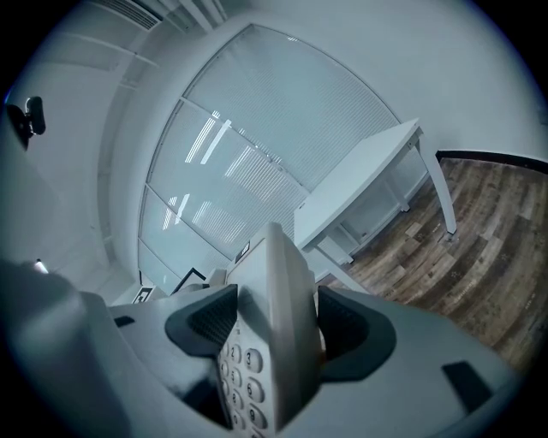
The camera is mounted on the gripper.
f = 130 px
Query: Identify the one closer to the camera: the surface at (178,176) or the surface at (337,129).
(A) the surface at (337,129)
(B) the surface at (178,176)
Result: (A)
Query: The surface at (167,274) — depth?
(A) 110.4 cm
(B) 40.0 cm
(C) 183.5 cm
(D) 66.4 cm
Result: (C)
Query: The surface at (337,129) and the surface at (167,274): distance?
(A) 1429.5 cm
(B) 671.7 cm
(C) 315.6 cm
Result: (C)
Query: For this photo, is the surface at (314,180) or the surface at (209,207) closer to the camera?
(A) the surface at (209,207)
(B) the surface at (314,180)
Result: (B)
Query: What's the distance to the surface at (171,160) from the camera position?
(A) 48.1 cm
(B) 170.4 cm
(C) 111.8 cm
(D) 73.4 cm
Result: (C)
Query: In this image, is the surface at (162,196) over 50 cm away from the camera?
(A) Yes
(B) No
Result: (A)
